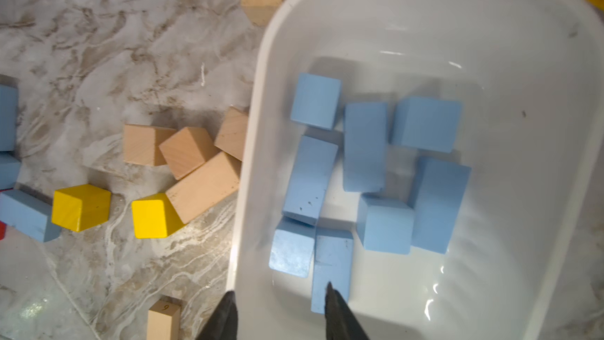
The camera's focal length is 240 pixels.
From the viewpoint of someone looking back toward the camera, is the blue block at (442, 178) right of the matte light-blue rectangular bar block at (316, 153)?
no
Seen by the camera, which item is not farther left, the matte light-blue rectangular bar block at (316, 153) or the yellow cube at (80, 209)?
the matte light-blue rectangular bar block
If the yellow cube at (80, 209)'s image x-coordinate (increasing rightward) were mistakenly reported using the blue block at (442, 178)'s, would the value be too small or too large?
too large
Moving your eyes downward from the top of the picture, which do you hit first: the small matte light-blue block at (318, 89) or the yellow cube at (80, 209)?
the small matte light-blue block
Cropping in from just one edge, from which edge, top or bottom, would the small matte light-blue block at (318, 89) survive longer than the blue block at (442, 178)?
bottom
